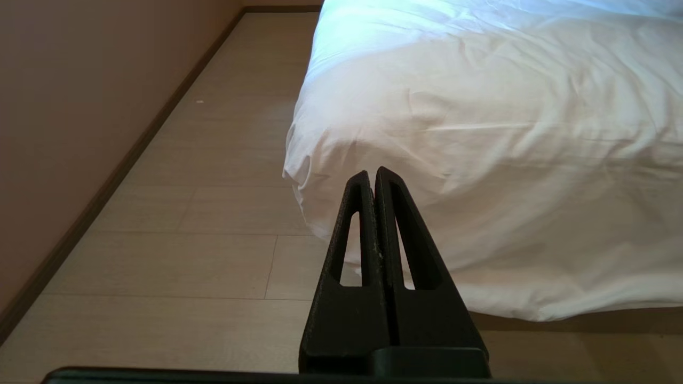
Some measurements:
Input: Is it pixel [515, 338] or pixel [106, 175] that's farther from the camera? Format: JSON
Output: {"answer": "pixel [106, 175]"}
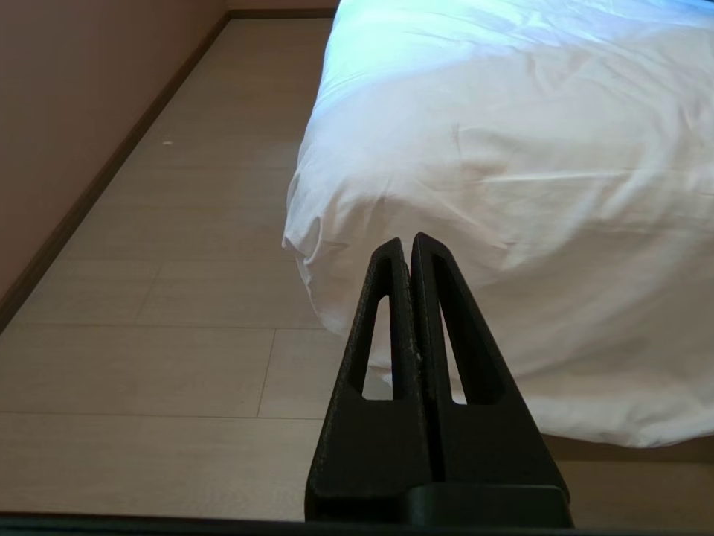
Input: Is it the pale floor at [149, 297] or the bed at [557, 185] that's farther from the camera? Format: JSON
Output: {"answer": "pale floor"}
